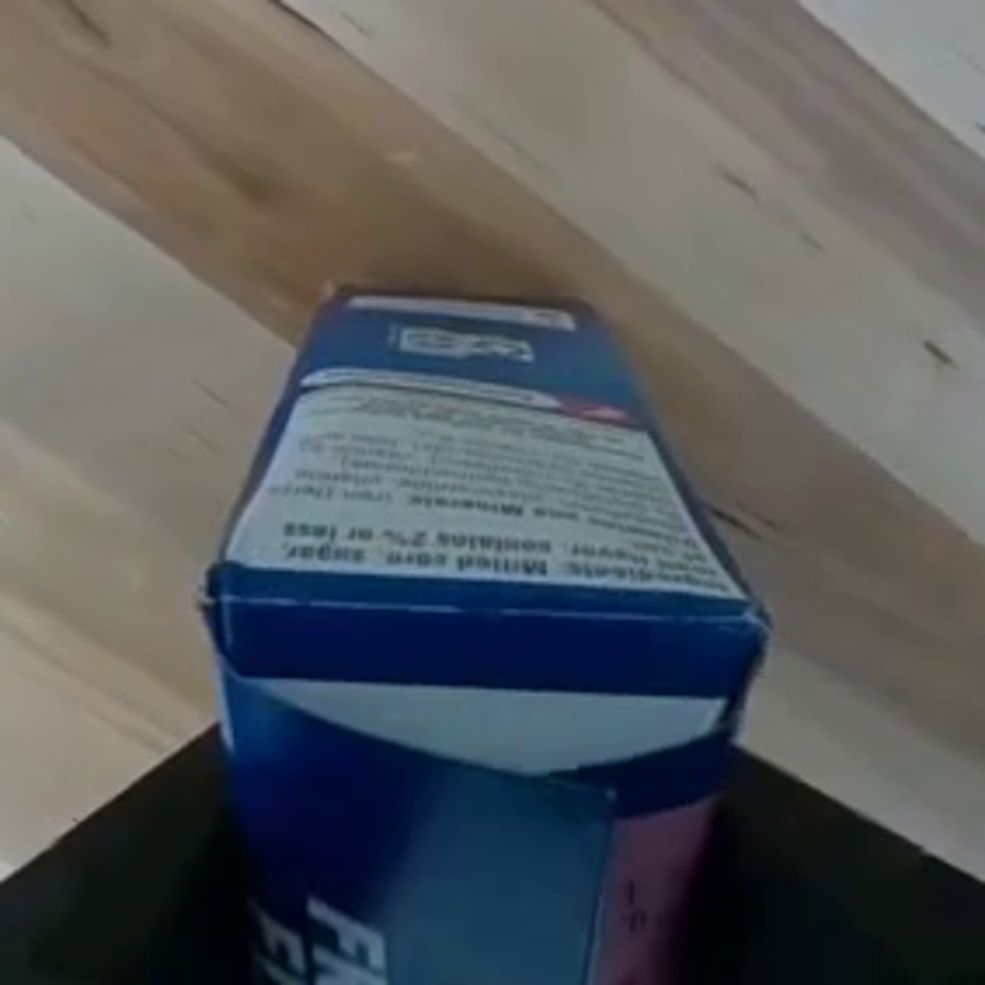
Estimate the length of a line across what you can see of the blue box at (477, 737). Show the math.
Actual span ~ 3.3 cm
Opposite edges: (227, 737), (725, 737)
Span in the image = 725 - 227 = 498 px
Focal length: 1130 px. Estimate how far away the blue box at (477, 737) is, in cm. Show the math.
Depth = focal length * actual span / span in the image = 1130 * 3.3 / 498 = 7.5 cm
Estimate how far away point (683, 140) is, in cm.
17.5
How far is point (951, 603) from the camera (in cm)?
19.9
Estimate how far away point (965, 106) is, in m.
0.168
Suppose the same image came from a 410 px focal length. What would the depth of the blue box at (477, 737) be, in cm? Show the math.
Depth = focal length * actual span / span in the image = 410 * 3.3 / 498 = 2.7 cm
